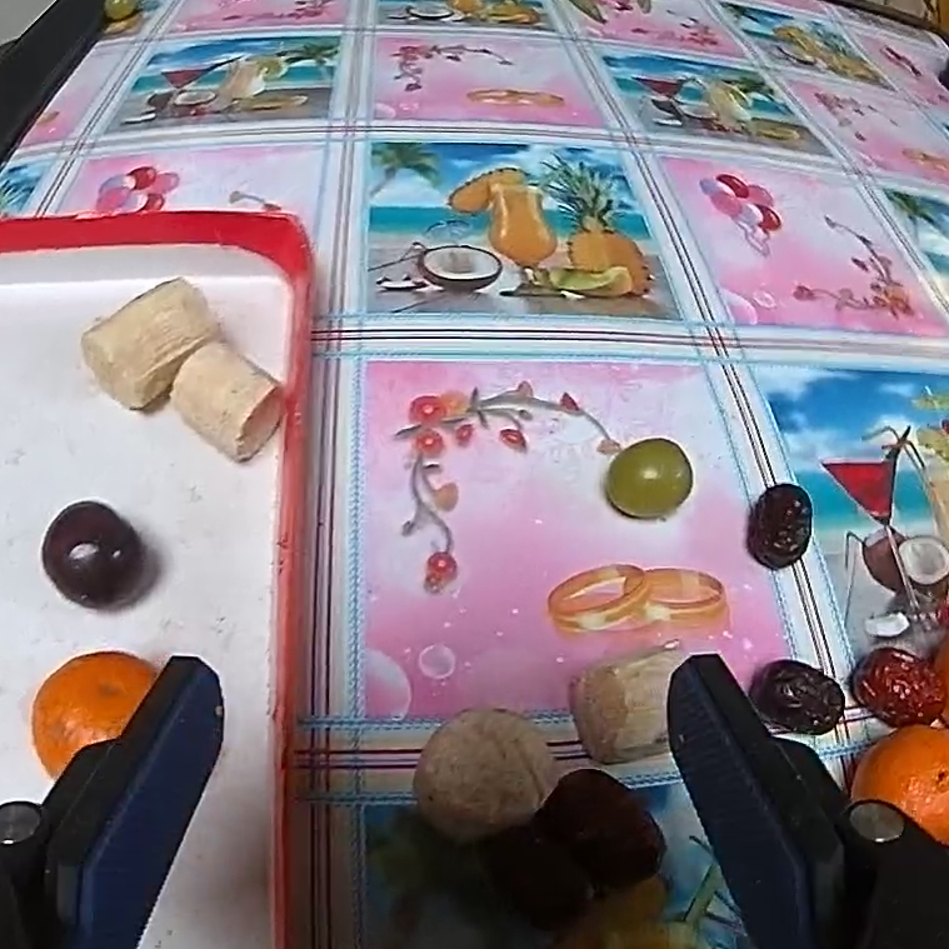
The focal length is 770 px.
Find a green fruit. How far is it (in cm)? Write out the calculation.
Pixel: (652, 477)
Edge pixels: (605, 478), (693, 478)
Apparent size = 693 - 605 = 88 px
Actual size ≈ 2.7 cm
Distance = focal length × actual size / apparent size = 770 × 2.7 / 88 = 23.6 cm
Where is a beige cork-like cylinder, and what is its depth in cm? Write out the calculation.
Pixel: (234, 404)
Edge pixels: (182, 366), (272, 433)
Apparent size = √((272 - 182)² + (433 - 366)²) = 112 px
Actual size ≈ 3.4 cm
Distance = focal length × actual size / apparent size = 770 × 3.4 / 112 = 23.4 cm
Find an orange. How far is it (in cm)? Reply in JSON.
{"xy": [81, 708], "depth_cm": 14.8}
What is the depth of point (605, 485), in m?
0.231
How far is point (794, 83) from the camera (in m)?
0.467
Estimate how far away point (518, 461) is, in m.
0.244
